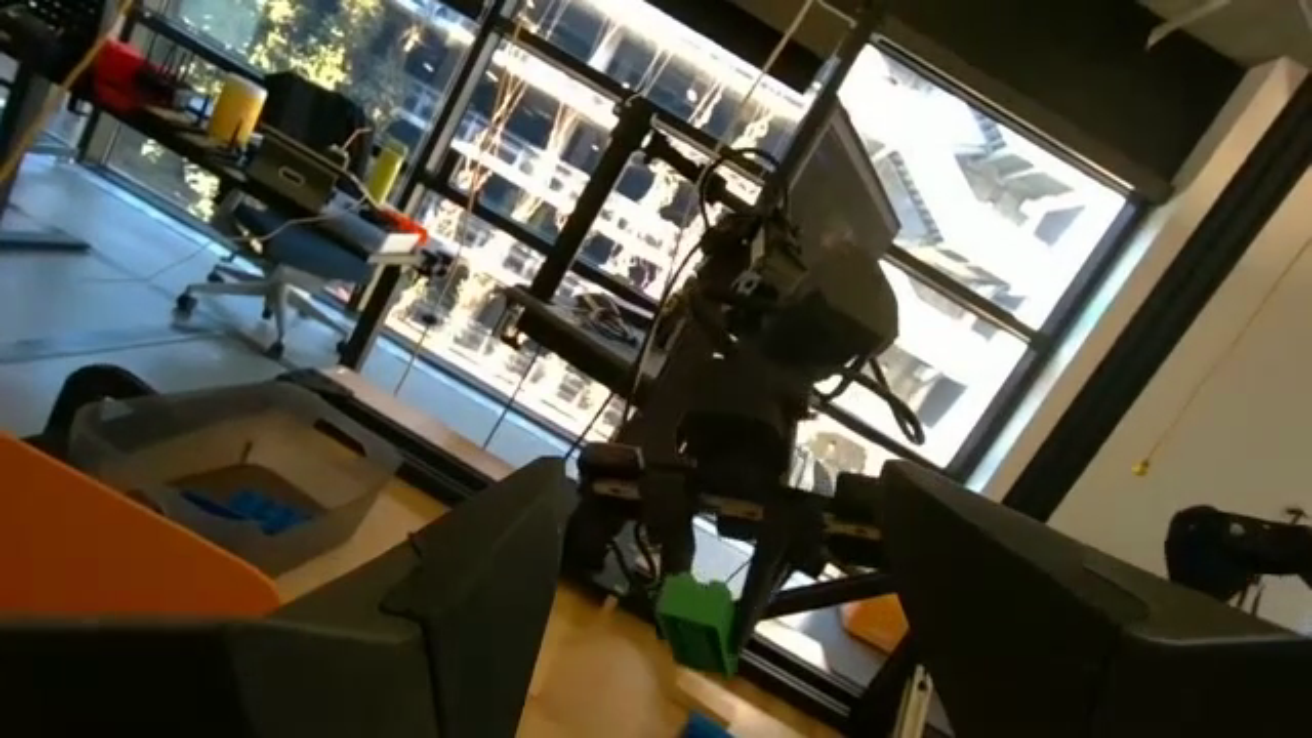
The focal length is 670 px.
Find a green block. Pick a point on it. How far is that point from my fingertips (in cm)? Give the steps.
Where the fingertips would meet: pixel (723, 491), depth ~ 11.0 cm
Green block: pixel (693, 605), depth ~ 37.4 cm
Ahead = object depth - fingertip depth = 37.4 - 11.0 = 26.4 cm
Right of the fingertips ~ 0.8 cm
Down from the fingertips ~ 11.1 cm
Total distance = sqrt(ahead**2 + right**2 + down**2) = sqrt(26.4**2 + 0.8**2 + 11.1**2) = 28.6 cm
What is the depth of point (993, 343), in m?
3.558
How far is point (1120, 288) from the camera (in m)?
3.139
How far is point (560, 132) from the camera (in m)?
3.393
